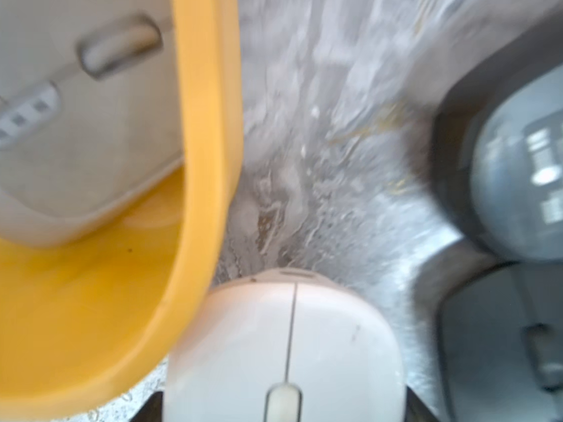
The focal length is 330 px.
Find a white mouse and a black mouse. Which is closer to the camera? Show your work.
White mouse: pixel (283, 411), depth ≈ 6.8 cm
Black mouse: pixel (548, 386), depth ≈ 10.0 cm
Compare the depths: 6.8 < 10.0
Closer: white mouse
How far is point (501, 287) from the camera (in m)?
0.10
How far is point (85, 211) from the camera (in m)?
0.09
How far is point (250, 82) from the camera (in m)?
0.11
